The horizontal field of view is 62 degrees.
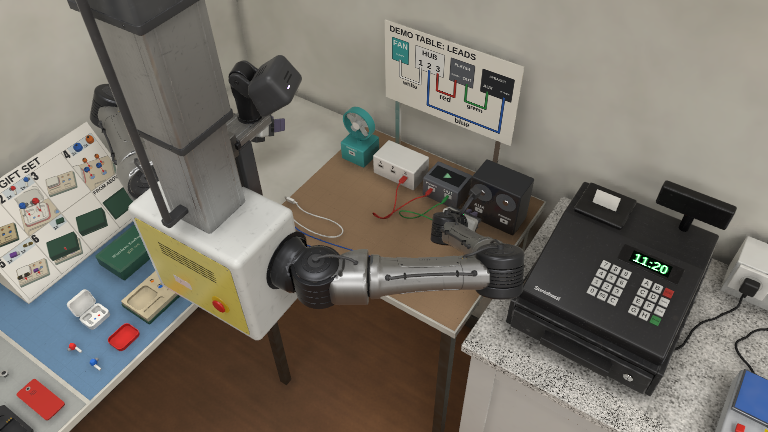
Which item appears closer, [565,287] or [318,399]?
[565,287]

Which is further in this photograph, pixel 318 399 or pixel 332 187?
pixel 318 399

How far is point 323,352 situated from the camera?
100.66 inches

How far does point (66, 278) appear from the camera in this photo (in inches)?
69.08

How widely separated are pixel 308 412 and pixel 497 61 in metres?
1.466

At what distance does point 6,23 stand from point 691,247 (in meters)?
1.718

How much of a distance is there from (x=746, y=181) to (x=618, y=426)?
0.661 metres

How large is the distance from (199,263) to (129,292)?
1.814 ft

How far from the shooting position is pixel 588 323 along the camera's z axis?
4.684 feet

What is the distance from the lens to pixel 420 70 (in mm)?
1809

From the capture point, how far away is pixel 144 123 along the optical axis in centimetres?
108.2

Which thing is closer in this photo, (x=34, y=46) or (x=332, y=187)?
(x=34, y=46)

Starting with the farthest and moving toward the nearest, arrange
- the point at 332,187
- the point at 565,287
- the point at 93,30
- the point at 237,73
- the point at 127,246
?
the point at 332,187 → the point at 127,246 → the point at 565,287 → the point at 237,73 → the point at 93,30

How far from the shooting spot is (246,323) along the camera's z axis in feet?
4.437

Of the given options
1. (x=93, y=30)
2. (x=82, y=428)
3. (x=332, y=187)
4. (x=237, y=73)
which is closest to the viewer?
(x=93, y=30)

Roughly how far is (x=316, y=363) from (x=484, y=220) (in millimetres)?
1036

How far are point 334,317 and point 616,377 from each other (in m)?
1.428

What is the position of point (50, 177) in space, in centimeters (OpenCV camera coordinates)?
(-89.8, -10.4, 172.9)

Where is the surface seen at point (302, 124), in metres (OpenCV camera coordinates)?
(-0.278, -0.313, 2.192)

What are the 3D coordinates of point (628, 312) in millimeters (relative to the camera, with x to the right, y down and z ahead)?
(540, 213, 1417)

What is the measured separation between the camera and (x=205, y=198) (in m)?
1.194

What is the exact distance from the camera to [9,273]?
1.660 meters

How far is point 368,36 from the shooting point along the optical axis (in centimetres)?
193.9
